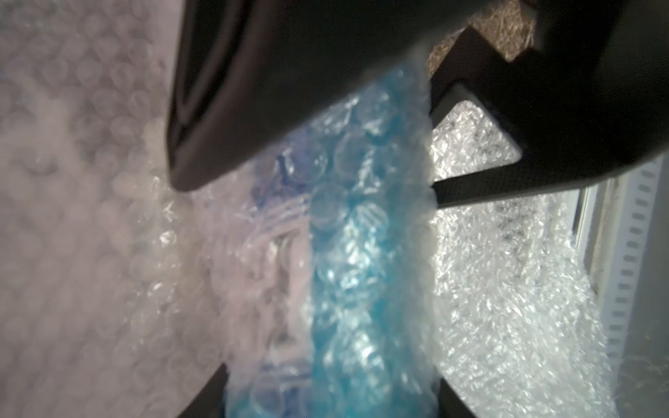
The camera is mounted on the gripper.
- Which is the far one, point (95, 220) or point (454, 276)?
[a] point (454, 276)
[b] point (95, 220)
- a
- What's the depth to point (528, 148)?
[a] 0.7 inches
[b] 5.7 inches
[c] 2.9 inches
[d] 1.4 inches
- c
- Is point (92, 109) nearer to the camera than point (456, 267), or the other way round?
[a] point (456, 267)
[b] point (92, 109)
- b
